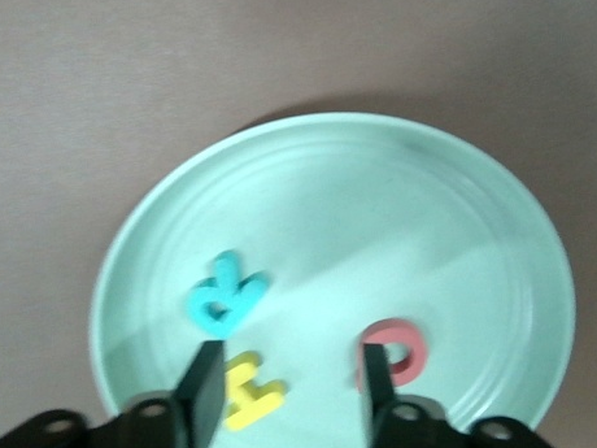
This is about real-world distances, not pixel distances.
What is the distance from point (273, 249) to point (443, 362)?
0.324ft

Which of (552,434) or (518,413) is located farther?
(552,434)

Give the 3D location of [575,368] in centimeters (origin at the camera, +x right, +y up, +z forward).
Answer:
(14.0, -7.3, 25.0)

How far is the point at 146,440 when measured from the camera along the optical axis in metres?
0.11

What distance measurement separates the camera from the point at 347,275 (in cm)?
22.4

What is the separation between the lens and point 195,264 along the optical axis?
219 millimetres

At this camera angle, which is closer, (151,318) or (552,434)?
(151,318)

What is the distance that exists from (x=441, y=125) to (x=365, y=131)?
1.45 inches

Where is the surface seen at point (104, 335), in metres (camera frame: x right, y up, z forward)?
(-0.078, -0.045, 0.210)

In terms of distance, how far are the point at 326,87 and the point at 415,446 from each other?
14.0 centimetres

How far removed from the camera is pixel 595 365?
0.25 metres

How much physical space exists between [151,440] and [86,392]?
0.16 metres

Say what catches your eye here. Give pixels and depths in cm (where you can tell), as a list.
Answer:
- yellow letter (249, 391): 23.9 cm
- cyan letter (226, 294): 21.9 cm
- mint green plate (334, 204): 21.1 cm
- red letter (397, 352)

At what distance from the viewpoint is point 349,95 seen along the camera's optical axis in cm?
20.2

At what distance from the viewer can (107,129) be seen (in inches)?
8.11

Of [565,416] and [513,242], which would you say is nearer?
[513,242]

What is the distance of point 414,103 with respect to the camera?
20.3cm

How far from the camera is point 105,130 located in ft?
0.68
